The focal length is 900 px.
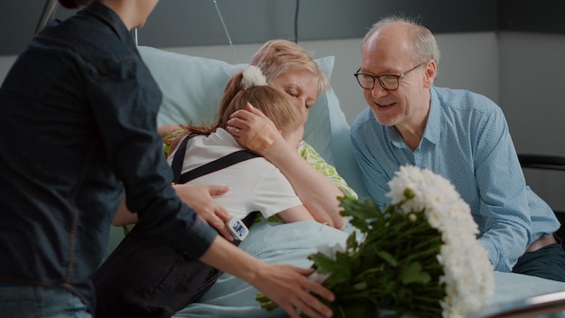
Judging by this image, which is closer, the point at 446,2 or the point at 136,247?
the point at 136,247

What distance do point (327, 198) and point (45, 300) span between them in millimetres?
1076

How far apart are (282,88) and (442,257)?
4.02 ft

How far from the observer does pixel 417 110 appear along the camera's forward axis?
2.81 meters

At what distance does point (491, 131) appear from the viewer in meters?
2.78

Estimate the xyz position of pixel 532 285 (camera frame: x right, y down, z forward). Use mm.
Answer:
(597, 300, 2152)

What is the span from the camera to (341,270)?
1669 millimetres

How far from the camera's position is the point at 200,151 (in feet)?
7.53

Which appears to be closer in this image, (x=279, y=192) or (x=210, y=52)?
(x=279, y=192)

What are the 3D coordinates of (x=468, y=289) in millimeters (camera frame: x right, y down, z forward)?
(321, 225, 1556)

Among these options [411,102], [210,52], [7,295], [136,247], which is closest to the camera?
[7,295]

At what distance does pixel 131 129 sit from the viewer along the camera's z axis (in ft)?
4.73

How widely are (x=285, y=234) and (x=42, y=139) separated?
2.85 ft

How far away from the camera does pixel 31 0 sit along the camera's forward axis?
313 cm

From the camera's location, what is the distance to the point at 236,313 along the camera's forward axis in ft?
6.60

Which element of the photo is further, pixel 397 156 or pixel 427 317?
pixel 397 156

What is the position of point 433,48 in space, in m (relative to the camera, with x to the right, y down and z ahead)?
(0.48, -0.35, 2.88)

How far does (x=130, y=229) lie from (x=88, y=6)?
112 cm

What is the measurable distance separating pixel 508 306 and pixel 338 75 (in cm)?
268

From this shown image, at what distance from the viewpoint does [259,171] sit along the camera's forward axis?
87.8 inches

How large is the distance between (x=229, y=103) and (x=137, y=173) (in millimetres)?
1100

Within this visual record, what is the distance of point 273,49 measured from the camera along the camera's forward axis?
2811 mm

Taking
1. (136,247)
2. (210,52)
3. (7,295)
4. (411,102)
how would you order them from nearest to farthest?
(7,295), (136,247), (411,102), (210,52)
